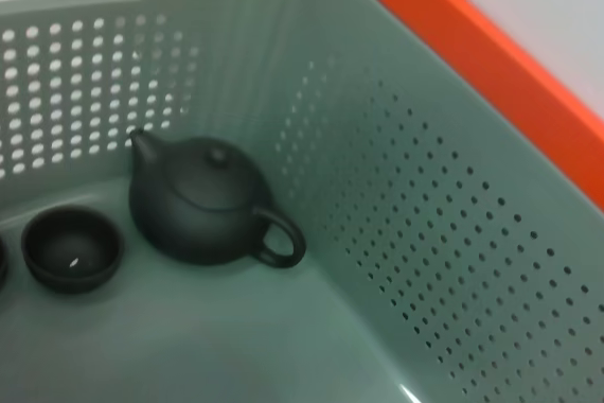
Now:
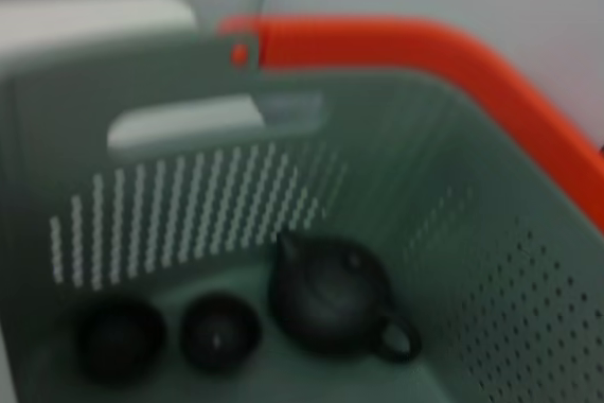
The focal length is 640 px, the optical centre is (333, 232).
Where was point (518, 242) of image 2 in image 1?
[387, 106]
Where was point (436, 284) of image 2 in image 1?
[313, 173]
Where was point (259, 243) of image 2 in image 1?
[111, 148]
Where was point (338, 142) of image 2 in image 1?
[180, 18]
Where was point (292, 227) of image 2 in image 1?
[148, 127]
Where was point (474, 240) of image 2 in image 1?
[343, 115]
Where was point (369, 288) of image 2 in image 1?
[240, 184]
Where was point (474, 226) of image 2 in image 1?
[341, 99]
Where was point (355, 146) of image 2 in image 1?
[202, 23]
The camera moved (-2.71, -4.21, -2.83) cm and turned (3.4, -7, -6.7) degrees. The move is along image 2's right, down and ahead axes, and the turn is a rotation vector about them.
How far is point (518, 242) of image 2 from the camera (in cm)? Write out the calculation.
In image 1: (387, 106)
Lens distortion: small
With the camera's turn undone = (387, 106) rotated by (-3.4, 7, 6.7) degrees = (478, 155)
Disparity in y = 155 - 242 = -87 px
Pixels from centre = 155 - 232 = -77 px
Depth = (focal length * move down - pixels from centre * move ahead) / disparity = (640 * (-4.21) - (-77) * (-2.83)) / (-87) = (-2694.4 - 217.91) / (-87) = -2912.31 / (-87) = 33.5 cm
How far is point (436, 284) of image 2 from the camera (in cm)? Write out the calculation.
In image 1: (313, 173)
Lens distortion: small
With the camera's turn undone = (313, 173) rotated by (-3.4, 7, 6.7) degrees = (396, 214)
Disparity in y = 214 - 284 = -70 px
Pixels from centre = 214 - 232 = -18 px
Depth = (focal length * move down - pixels from centre * move ahead) / disparity = (640 * (-4.21) - (-18) * (-2.83)) / (-70) = (-2694.4 - 50.94) / (-70) = -2745.34 / (-70) = 39.2 cm
